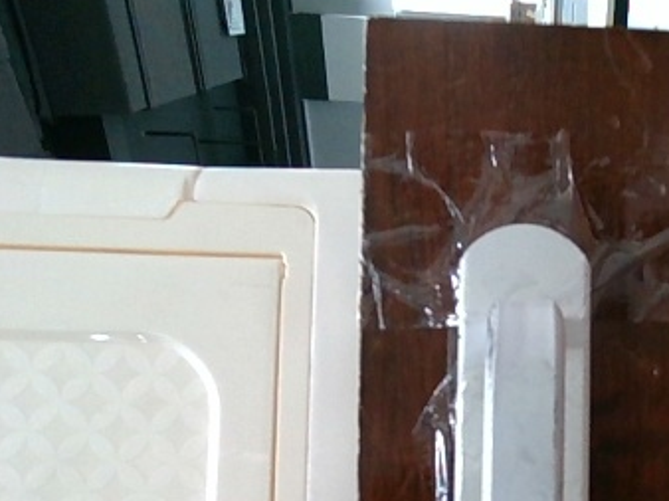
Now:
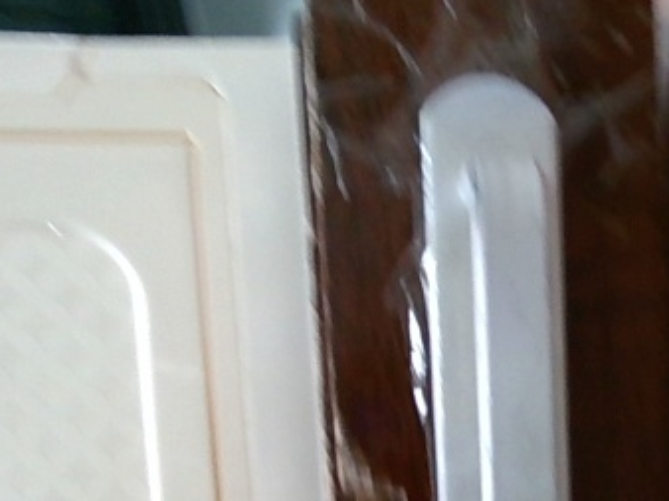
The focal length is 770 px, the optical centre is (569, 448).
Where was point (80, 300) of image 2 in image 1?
[159, 408]
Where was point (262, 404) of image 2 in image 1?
out of view
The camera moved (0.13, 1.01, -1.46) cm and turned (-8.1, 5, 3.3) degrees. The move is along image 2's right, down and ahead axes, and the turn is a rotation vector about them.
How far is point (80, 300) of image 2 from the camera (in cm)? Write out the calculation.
Same point in image 1: (159, 408)
Lens distortion: small
With the camera's turn undone = (159, 408) rotated by (8.1, -5, -3.3) degrees = (56, 320)
Shift in x = 56 - 80 = -24 px
Pixels from centre = 56 - 569 = -513 px
Depth = (focal length * move right - pixels from centre * move ahead) / shift = (770 * 0.13 - (-513) * (-1.46)) / (-24) = (100.1 - 748.98) / (-24) = -648.88 / (-24) = 27.0 cm
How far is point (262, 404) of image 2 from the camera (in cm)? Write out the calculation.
Same point in image 1: out of view, so can't triangulate
Depth by eye ≈ 28.8 cm
